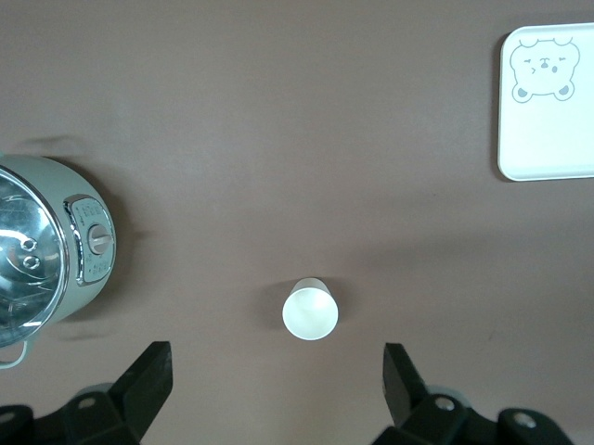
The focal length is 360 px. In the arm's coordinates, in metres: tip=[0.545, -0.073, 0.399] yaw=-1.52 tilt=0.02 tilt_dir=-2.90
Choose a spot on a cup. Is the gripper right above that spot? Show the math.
Cup: pixel (310, 310)
Spot straight below the gripper: (292, 237)
Gap right in the picture ≈ 0.023 m
Gap up in the picture ≈ -0.090 m
Picture right, in the arm's axes = (cos(yaw), sin(yaw)) = (cos(-1.52), sin(-1.52)) = (0.051, -0.999)
Picture up, in the arm's axes = (-sin(yaw), cos(yaw)) = (0.999, 0.051)
Move = gap right · picture right + gap up · picture up = 0.023 · (0.051, -0.999) + (-0.090) · (0.999, 0.051) = (-0.089, -0.028) m
Target = tip + move = (0.545, -0.073) + (-0.089, -0.028) = (0.456, -0.101) m
Distance to move = √((-0.089)² + (-0.028)²) = 0.093 m
Lined up (within 0.02 m)? 0.093 ≥ 0.02, so no
